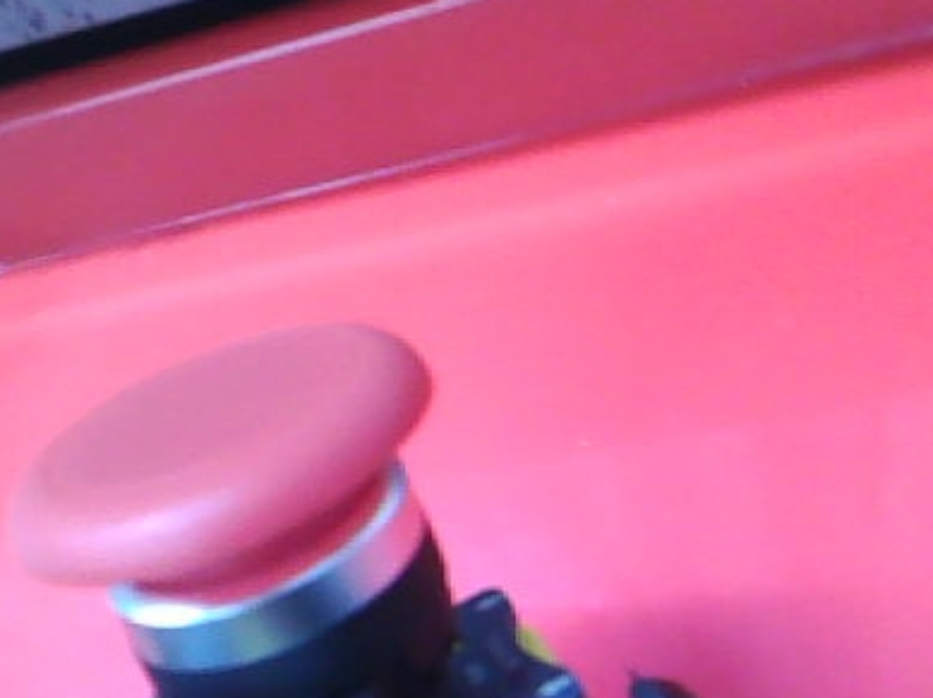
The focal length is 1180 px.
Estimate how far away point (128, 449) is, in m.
0.104
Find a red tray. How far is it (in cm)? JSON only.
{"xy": [804, 425], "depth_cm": 18.1}
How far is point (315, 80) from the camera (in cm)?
22.6
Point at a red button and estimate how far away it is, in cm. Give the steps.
Position in the image: (224, 471)
Edges: (25, 558), (428, 385)
Apparent span = √((428 - 25)² + (558 - 385)²) = 439 px
True span ≈ 3.8 cm
Depth = focal length · true span / apparent span = 1180 · 3.8 / 439 = 10.2 cm
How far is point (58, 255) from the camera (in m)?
0.262
